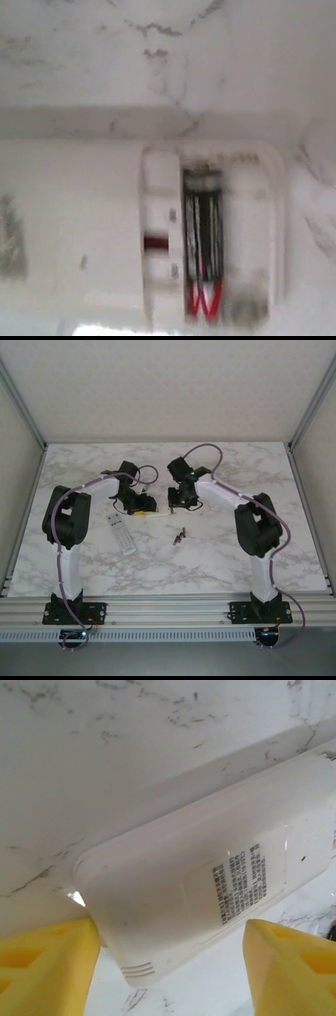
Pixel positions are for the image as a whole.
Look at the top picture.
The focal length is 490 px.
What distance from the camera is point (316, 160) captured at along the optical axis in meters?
0.130

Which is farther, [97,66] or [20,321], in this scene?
[20,321]

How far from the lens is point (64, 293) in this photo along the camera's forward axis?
141mm

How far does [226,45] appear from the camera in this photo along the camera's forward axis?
13.3cm

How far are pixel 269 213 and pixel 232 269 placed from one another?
0.065 ft

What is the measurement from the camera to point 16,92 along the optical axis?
156 mm

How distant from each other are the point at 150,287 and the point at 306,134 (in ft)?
0.196

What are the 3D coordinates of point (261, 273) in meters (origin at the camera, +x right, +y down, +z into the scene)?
(0.027, 0.031, 0.139)

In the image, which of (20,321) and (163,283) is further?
(20,321)

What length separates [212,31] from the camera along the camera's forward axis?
134mm

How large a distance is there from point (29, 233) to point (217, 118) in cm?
6.3

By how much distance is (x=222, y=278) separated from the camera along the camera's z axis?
0.439 ft

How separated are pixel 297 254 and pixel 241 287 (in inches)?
0.73

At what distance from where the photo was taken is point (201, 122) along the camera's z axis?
0.139m

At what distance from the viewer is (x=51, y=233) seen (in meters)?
0.139

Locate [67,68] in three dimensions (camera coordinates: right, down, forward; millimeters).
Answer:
(-30, -29, 149)
